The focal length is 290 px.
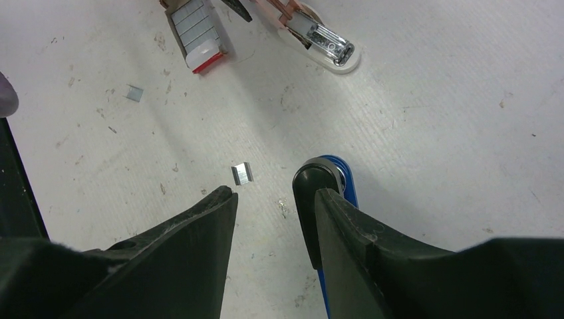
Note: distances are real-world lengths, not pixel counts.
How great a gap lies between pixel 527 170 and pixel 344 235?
0.581 feet

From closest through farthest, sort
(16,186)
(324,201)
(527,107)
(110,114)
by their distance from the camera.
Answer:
(324,201) → (527,107) → (110,114) → (16,186)

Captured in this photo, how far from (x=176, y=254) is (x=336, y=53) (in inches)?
8.21

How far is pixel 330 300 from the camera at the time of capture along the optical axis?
0.112 m

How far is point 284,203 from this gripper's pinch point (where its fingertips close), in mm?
90

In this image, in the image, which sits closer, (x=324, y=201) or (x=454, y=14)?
(x=324, y=201)

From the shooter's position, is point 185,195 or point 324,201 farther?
point 185,195

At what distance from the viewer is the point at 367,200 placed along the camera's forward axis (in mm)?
219

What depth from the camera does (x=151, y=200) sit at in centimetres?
27.7

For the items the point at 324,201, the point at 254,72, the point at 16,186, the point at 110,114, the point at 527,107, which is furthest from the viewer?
the point at 16,186

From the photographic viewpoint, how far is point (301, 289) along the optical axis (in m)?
0.228

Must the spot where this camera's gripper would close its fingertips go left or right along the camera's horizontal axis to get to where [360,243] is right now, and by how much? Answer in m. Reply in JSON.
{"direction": "right", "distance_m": 0.024}

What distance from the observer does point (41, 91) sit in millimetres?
335

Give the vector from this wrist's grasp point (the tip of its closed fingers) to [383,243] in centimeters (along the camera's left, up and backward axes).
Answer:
(-3.0, -0.4, 7.3)

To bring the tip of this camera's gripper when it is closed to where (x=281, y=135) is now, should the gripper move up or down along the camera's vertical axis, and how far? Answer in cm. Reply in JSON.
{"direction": "up", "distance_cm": 3.8}

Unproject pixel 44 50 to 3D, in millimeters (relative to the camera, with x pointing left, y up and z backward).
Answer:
(280, 129, -339)

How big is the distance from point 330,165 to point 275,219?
8.2cm

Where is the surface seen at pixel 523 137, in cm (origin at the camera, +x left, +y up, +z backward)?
(-16.3, 1.4, -19.2)

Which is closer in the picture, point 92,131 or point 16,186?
point 92,131

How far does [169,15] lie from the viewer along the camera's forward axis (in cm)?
27.8

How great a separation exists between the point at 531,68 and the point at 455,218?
11.4 cm

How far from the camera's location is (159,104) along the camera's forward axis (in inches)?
11.12

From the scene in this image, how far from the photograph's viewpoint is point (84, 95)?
0.314 meters

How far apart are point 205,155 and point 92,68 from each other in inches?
6.87

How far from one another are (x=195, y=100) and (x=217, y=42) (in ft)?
0.182

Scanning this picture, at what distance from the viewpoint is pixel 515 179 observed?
7.54 inches

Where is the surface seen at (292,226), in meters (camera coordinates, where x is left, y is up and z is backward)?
(-0.010, -0.055, -0.234)
